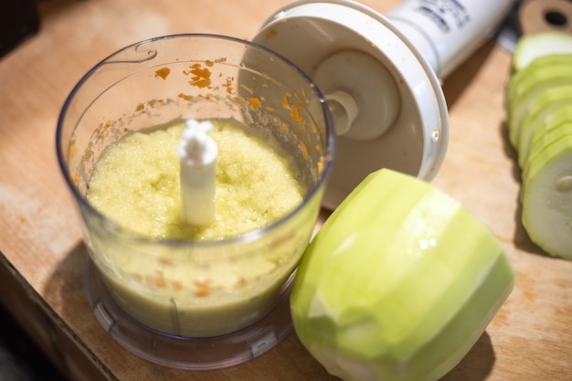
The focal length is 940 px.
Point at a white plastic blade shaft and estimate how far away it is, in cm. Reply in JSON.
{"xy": [197, 173], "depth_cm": 38.7}
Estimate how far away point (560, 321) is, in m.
0.459
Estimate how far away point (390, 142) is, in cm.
47.4
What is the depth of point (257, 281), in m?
0.398
